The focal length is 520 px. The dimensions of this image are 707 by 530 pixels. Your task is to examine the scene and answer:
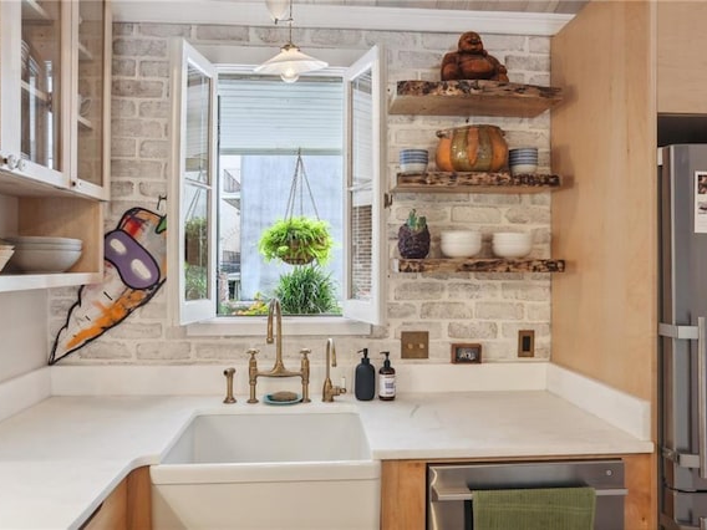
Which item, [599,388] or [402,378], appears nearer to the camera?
[599,388]

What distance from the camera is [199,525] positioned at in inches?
57.4

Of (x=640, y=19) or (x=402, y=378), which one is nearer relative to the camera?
(x=640, y=19)

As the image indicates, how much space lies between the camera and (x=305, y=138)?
11.4 ft

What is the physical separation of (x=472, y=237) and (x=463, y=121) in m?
0.53

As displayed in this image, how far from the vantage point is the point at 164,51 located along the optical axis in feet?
6.92

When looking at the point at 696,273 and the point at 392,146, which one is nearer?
the point at 696,273

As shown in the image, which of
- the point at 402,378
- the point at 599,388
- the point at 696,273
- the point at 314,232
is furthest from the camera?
the point at 314,232

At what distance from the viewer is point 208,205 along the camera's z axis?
7.18 ft

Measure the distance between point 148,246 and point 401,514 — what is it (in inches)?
54.8

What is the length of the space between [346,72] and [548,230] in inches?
43.1

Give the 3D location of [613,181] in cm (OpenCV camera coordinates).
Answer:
(87, -28, 174)

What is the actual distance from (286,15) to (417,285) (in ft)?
4.07

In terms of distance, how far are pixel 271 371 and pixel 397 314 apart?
1.86 ft

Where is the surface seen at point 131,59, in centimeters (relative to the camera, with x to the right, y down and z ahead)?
(-91, -84, 210)

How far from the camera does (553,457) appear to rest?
1543mm

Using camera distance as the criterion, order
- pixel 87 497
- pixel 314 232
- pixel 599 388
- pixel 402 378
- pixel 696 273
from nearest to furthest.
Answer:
1. pixel 87 497
2. pixel 696 273
3. pixel 599 388
4. pixel 402 378
5. pixel 314 232

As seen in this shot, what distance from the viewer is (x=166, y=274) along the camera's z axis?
2.09 m

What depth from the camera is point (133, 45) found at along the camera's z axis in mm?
2095

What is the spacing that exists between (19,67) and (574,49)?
1.90 metres

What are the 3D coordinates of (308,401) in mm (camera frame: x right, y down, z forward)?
(-178, 533, 2014)

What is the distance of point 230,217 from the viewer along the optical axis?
3586mm

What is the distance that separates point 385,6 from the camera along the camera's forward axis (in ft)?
6.96
